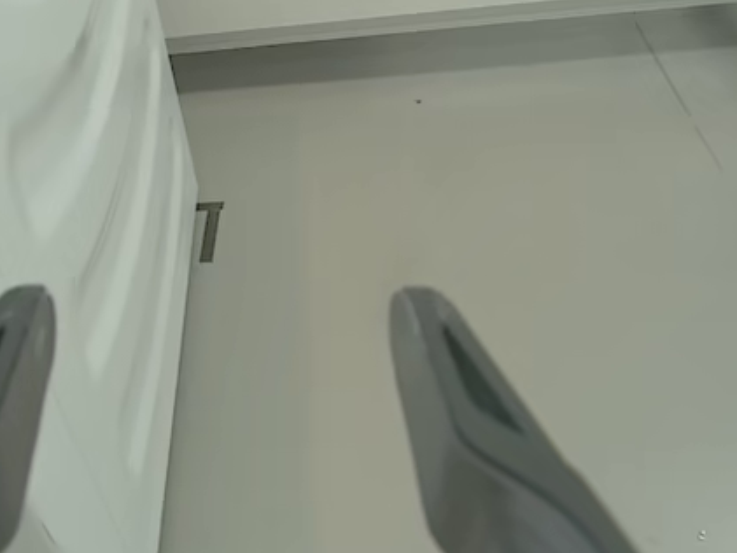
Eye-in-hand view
**Question:** Judge whether the point at (167, 536) lies more than 1000 millimetres away from the camera.
**Answer:** No

**Question:** Which is closer: the point at (554, 518), the point at (118, 427)?
**Answer:** The point at (554, 518)

**Question:** between the point at (312, 504) and the point at (484, 46) which is further from camera
**Answer:** The point at (484, 46)

**Question:** how far apart the point at (312, 504) and the point at (100, 181)
Roughly is fine. Spell it out.
**Answer:** Two hundred forty-nine millimetres

**Question:** what depth is the point at (683, 482) at
Roughly is fine. Spell it out.
**Answer:** Five hundred seventy millimetres

**Question:** Is the point at (100, 181) more than 900 millimetres from where the picture was taken?
**Answer:** No

